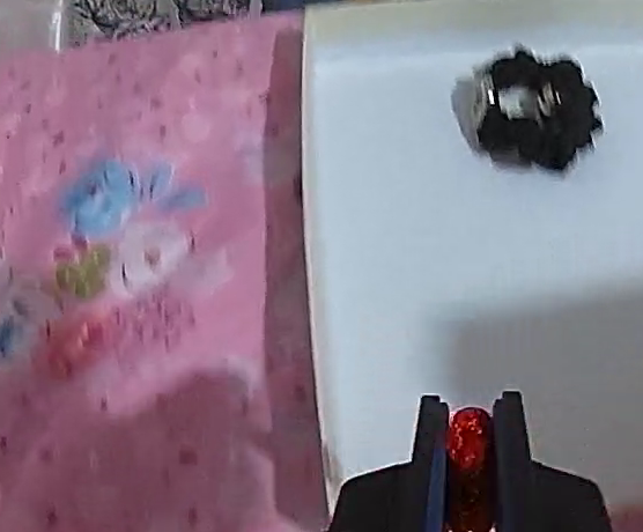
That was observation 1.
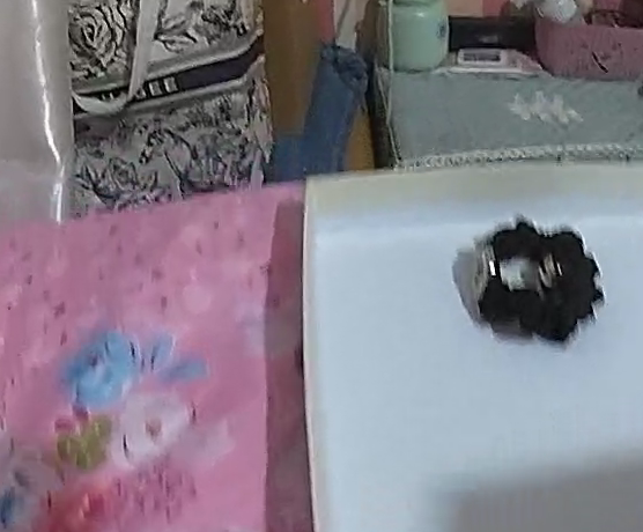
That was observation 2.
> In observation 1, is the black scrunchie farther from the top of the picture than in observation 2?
No
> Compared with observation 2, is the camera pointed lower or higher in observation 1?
Lower
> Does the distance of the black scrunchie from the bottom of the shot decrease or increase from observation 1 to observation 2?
Decrease
